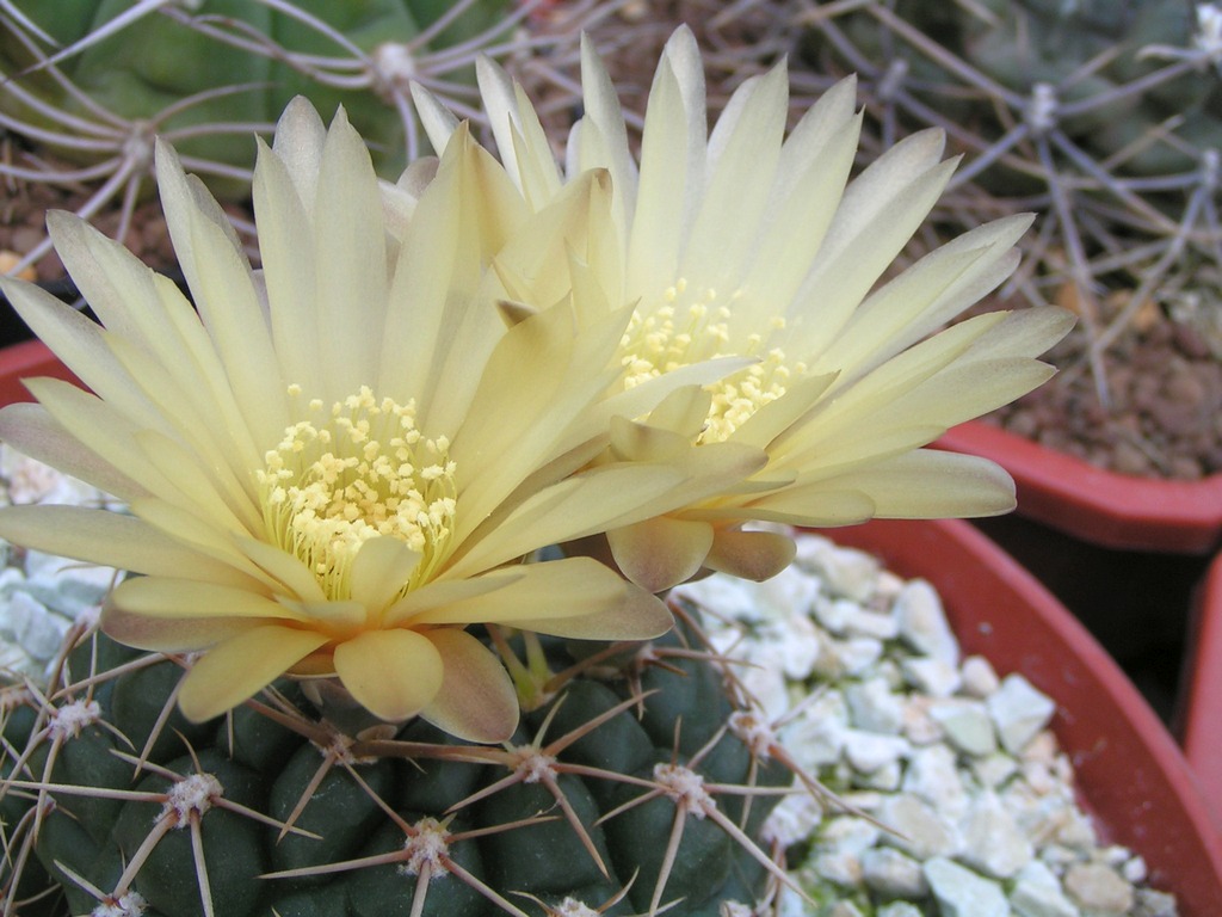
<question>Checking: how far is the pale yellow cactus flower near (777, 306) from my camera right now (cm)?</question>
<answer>15.0 cm</answer>
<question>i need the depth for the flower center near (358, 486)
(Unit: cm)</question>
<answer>14.3 cm</answer>
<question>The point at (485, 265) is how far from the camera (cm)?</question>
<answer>13.3 cm</answer>
